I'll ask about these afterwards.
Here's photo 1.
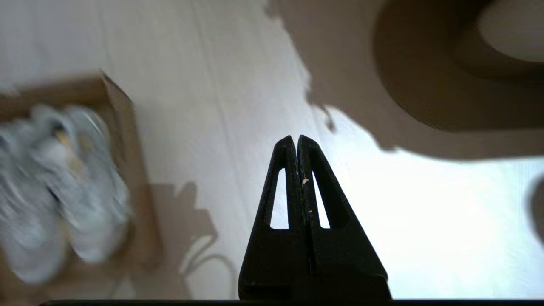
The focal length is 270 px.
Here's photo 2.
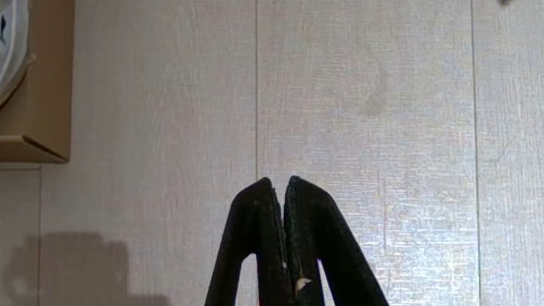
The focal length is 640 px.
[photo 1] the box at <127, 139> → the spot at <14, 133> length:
171 mm
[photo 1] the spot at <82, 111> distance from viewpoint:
519 mm
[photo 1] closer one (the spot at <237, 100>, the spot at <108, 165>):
The spot at <108, 165>
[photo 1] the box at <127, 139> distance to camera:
511 mm
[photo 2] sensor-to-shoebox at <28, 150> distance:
533 mm
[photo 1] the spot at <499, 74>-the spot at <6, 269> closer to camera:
The spot at <6, 269>
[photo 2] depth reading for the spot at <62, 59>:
585 mm
